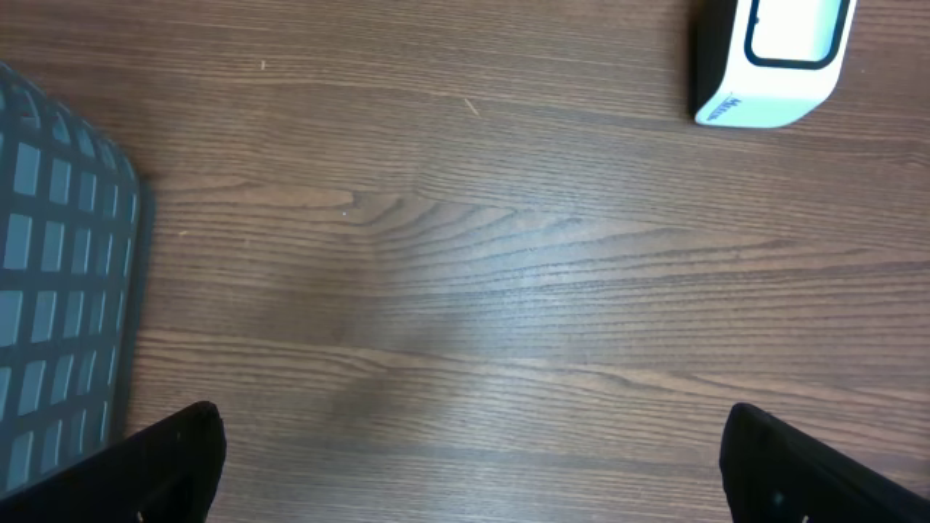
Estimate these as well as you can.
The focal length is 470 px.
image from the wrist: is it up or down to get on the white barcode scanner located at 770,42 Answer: It has to go up to point at the white barcode scanner located at 770,42.
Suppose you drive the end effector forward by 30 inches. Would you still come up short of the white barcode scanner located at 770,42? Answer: no
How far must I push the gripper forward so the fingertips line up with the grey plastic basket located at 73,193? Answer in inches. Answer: 7.4 inches from the fingertips.
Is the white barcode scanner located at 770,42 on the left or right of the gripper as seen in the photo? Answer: From what I can see, right.
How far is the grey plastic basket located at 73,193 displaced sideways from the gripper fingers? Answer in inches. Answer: About 8.9 inches to the left.
